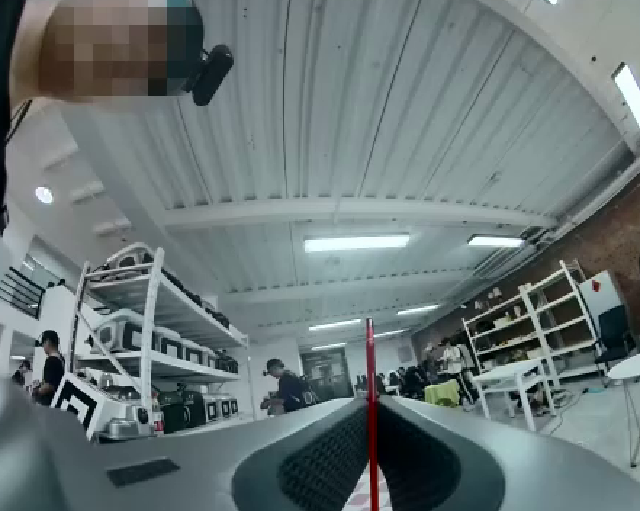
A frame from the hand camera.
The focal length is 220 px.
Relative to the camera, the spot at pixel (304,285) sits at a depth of 3.94 m.
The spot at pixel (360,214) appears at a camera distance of 2.26 m.
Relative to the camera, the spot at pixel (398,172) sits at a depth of 2.05 m.
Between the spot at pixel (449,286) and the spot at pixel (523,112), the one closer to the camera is the spot at pixel (523,112).
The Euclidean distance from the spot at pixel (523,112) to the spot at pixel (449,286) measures 4.34 m.
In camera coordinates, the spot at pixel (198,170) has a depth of 1.85 m.
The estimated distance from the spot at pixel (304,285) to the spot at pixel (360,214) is 2.06 m.
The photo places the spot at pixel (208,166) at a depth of 1.85 m.
